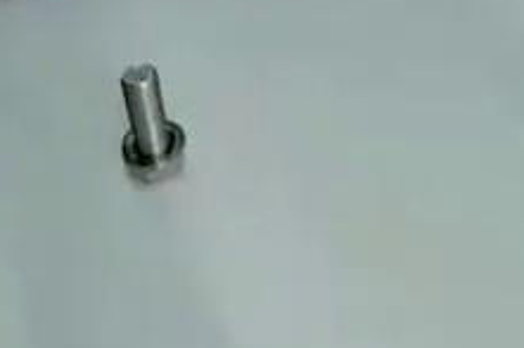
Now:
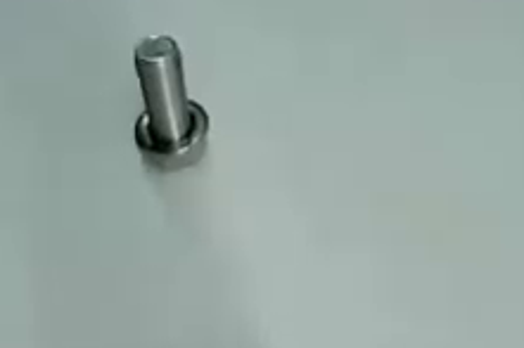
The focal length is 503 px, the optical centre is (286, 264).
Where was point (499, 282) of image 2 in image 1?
[452, 265]
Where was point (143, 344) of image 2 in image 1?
[137, 333]
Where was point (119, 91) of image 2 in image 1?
[106, 113]
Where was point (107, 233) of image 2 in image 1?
[101, 239]
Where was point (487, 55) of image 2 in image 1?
[436, 68]
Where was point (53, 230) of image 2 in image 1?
[51, 240]
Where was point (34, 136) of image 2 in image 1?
[30, 158]
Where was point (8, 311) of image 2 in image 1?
[13, 312]
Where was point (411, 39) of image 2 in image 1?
[365, 58]
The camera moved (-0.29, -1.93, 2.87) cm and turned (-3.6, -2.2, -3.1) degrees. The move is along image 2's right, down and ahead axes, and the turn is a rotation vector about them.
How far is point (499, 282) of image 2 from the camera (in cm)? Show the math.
In image 1: (452, 265)
Lens distortion: too large to triangulate
Estimated depth: about 22.3 cm
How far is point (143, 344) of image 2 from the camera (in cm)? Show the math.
In image 1: (137, 333)
Lens distortion: too large to triangulate
Estimated depth: about 20.3 cm
